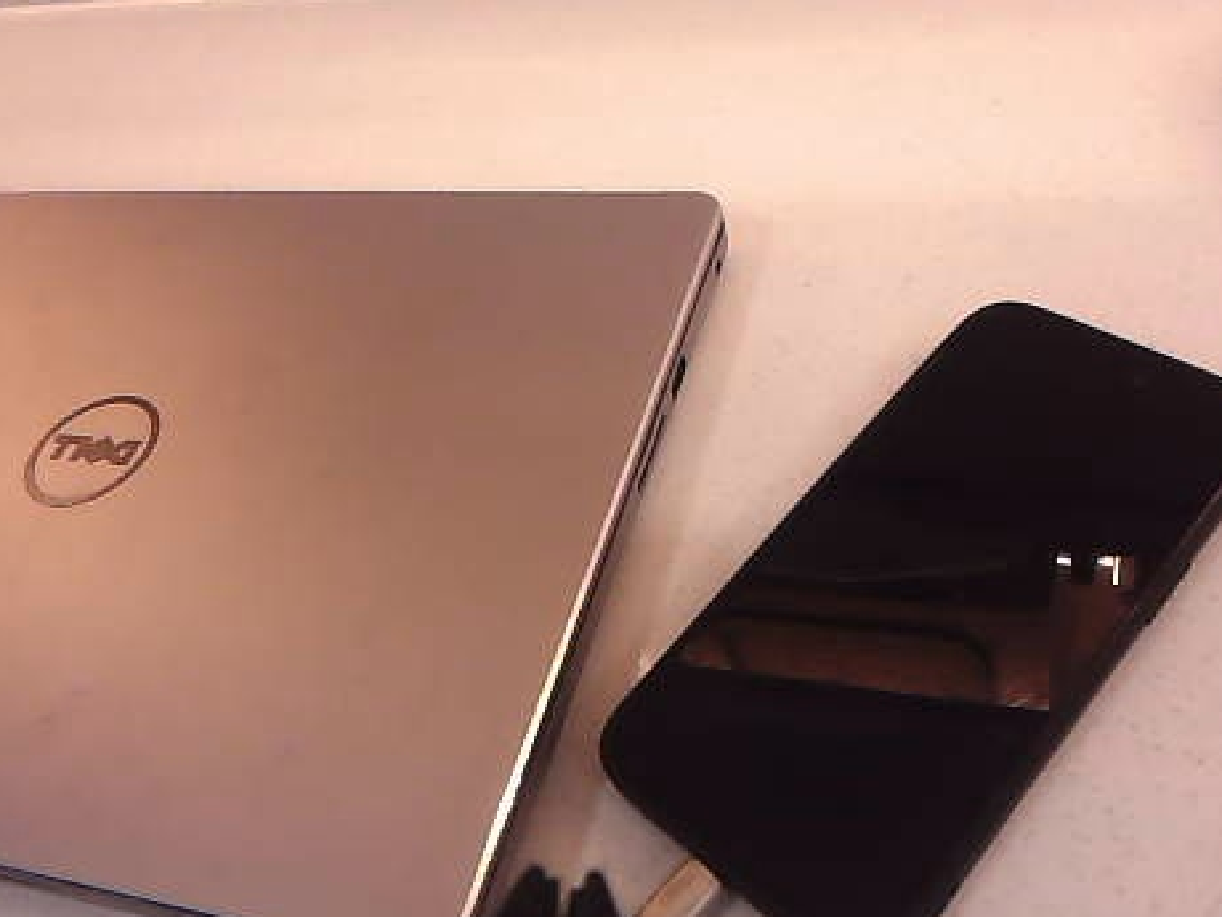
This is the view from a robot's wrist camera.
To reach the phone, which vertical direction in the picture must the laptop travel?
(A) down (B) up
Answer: (A)
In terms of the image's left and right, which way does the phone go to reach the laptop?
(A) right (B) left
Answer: (B)
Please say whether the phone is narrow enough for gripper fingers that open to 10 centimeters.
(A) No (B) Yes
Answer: (B)
